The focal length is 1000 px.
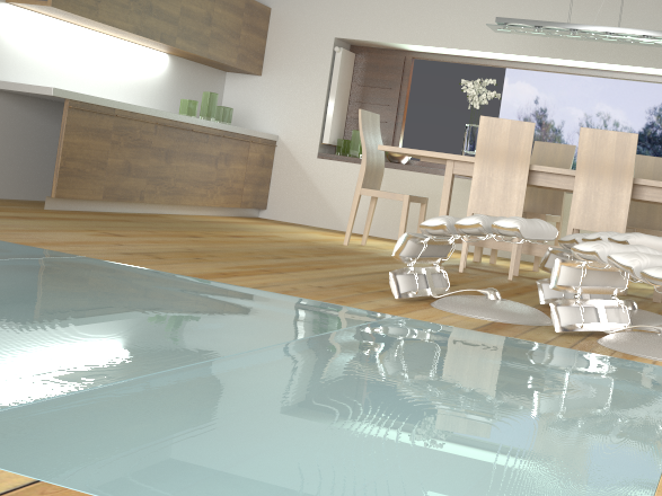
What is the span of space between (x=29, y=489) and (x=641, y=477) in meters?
1.14

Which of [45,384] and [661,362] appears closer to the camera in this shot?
[45,384]

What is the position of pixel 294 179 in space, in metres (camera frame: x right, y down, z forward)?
(-0.34, -0.65, 9.48)

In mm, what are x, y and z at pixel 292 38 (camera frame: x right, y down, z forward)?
(-366, -1992, 9474)

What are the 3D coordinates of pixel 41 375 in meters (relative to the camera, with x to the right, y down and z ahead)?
(-0.60, 0.26, 2.15)

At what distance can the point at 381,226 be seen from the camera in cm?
915

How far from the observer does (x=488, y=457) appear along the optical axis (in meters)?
1.95

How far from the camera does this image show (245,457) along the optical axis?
1.75 m

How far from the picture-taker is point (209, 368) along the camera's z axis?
2.44m

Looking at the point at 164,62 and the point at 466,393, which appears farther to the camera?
the point at 164,62

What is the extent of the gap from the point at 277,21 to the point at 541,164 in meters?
3.11

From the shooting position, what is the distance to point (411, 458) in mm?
1874

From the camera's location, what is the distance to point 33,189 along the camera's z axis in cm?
752

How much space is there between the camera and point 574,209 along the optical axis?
20.1 feet

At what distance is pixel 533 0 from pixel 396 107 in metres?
1.68

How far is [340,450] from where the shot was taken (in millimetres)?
1867

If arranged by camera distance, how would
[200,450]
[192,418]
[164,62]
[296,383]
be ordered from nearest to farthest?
[200,450] < [192,418] < [296,383] < [164,62]

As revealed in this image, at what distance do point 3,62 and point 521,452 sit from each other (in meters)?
5.89

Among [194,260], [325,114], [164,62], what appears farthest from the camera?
[325,114]

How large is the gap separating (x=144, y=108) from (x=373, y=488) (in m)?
6.16

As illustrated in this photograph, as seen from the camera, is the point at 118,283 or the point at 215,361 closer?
the point at 215,361

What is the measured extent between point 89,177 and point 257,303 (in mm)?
3731

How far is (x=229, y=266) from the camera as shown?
4.81m
